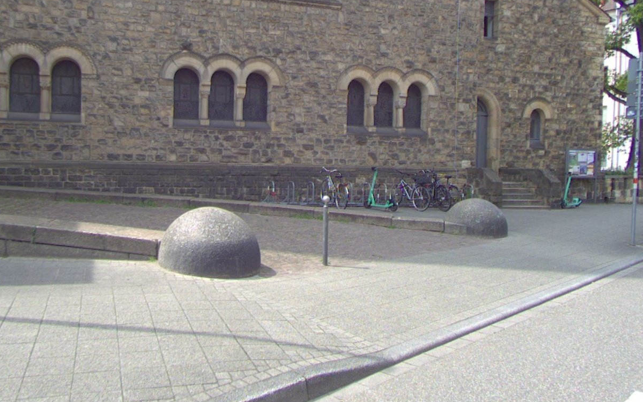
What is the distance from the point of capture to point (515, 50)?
19722 mm

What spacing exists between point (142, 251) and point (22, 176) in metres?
8.09

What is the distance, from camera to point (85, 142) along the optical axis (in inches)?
518

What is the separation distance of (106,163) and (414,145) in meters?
9.38

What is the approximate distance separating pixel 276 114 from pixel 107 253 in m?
9.45

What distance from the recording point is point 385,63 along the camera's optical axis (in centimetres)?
1658

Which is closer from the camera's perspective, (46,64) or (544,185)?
(46,64)

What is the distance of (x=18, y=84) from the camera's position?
502 inches

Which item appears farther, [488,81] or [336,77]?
[488,81]

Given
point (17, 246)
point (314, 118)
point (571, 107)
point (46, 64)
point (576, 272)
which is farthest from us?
point (571, 107)

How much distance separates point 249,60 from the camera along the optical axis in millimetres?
14833

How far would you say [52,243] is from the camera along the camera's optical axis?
6353 millimetres

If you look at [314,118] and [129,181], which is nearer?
[129,181]

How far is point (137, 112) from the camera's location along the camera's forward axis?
537 inches

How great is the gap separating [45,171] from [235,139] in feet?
17.0

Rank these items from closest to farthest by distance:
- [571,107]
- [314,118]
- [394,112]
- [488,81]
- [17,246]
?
[17,246]
[314,118]
[394,112]
[488,81]
[571,107]

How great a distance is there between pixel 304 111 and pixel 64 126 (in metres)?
6.80

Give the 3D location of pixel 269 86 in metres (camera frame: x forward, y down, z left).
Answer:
(15.39, -3.23, 1.52)

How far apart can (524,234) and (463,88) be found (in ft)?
24.4

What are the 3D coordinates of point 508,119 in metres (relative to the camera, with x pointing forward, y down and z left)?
(19.81, -2.83, -6.54)

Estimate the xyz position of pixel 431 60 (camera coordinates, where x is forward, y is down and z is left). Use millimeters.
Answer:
(17288, -4311, -3462)

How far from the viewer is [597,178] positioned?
21.5m

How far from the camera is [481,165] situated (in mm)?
19916
